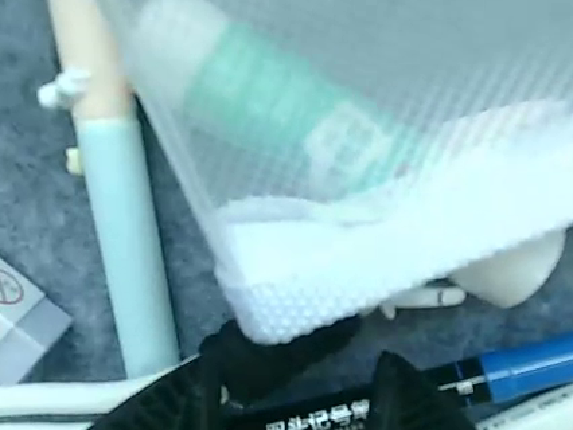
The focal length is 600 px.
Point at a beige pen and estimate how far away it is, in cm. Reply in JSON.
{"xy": [568, 413], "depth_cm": 12.3}
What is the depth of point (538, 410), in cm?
12.5
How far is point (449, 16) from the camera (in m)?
0.108
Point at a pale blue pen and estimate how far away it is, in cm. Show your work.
Pixel: (93, 89)
Edge pixels: (69, 162), (141, 139)
Size in the image = √((141 − 69)² + (162 − 139)²) = 76 px
Actual size ≈ 1.5 cm
Distance from the camera = focal length × actual size / size in the image = 600 × 1.5 / 76 = 11.8 cm
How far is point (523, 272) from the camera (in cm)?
10.5
